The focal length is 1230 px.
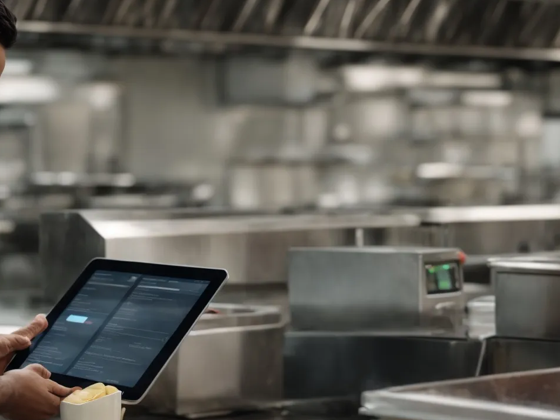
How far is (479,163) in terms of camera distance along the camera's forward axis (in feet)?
36.2

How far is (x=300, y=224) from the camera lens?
4.09 meters

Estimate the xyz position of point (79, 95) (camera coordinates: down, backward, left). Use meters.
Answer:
(-0.83, -8.86, 1.46)

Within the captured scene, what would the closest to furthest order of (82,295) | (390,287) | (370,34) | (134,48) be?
(82,295), (390,287), (370,34), (134,48)

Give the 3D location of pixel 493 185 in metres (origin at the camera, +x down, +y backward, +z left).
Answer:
(-0.22, -10.73, -1.85)

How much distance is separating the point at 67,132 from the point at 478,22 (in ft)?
10.9

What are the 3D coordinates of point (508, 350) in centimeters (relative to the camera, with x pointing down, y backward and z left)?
(33, -287, -53)

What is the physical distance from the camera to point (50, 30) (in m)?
5.23

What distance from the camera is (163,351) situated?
2219mm

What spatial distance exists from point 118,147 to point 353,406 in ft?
20.8

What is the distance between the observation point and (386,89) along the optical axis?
10194 millimetres

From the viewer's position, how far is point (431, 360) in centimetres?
302

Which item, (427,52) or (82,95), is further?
(82,95)

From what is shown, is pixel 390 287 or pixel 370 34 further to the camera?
pixel 370 34

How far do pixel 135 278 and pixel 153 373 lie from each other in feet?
0.92

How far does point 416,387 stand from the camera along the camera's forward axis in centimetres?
177

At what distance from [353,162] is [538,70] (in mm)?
1683

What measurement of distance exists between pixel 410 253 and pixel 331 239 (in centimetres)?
100

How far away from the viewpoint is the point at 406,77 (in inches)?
396

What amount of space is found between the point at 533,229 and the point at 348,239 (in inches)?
54.6

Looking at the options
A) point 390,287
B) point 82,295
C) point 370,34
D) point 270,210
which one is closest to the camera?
point 82,295

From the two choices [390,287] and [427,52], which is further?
[427,52]

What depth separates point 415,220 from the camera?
4600 mm
